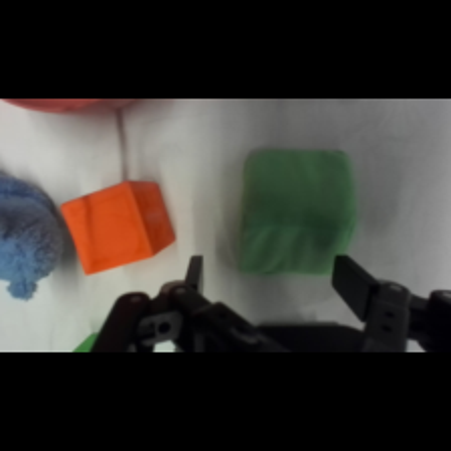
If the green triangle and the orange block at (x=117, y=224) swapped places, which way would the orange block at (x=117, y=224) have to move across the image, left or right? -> Right.
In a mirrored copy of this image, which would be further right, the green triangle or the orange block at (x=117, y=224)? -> The orange block.
